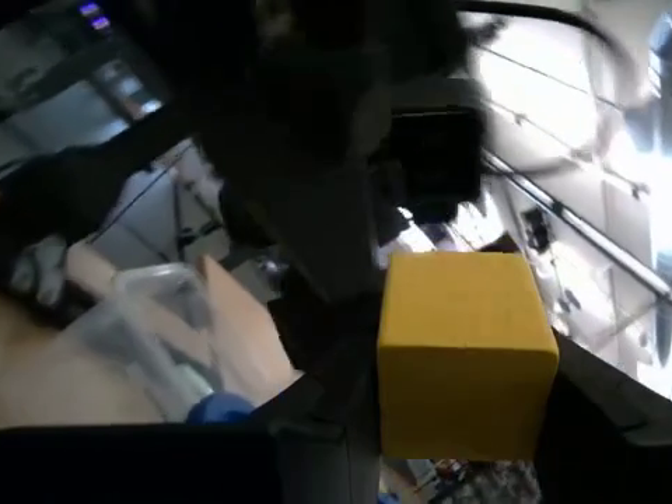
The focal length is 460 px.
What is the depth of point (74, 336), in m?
0.43
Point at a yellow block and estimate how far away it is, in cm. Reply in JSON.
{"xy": [465, 345], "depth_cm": 7.7}
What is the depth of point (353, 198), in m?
0.13
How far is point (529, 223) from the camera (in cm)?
475.8
